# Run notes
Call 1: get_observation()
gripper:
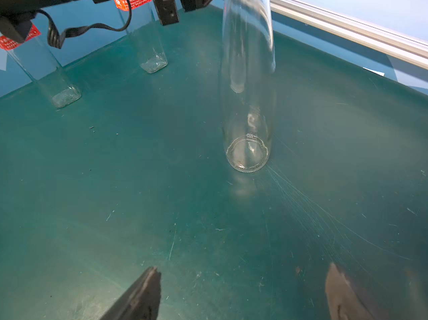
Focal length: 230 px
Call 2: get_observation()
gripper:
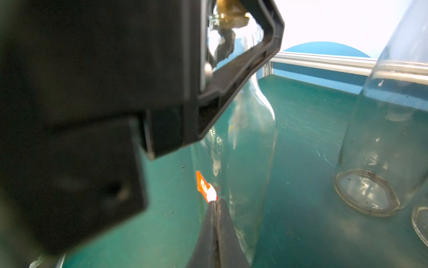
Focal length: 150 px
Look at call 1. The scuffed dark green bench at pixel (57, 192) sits 16 inches from the camera.
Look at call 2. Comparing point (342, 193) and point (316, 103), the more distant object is point (316, 103).
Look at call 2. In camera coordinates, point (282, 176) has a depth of 11 inches.
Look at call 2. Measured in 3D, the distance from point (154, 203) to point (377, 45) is 24 inches.
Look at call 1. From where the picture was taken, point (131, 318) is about 3 inches away.
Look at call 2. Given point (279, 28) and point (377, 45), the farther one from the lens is point (377, 45).
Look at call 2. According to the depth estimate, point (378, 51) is 15 inches from the camera.
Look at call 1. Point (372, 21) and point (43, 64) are 26 inches apart.
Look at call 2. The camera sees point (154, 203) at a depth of 11 inches.
